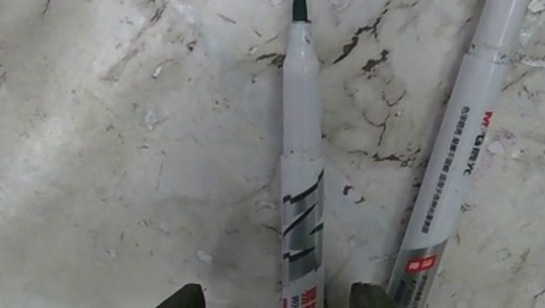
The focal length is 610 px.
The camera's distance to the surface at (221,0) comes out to 5.4 inches.
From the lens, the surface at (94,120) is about 5.7 inches away.
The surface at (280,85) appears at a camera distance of 5.6 inches.
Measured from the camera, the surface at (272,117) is 5.7 inches away.
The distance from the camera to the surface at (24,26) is 5.5 inches.
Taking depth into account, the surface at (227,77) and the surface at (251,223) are 1.4 inches apart.
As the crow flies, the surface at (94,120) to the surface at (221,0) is 1.6 inches.
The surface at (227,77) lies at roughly 5.6 inches from the camera.
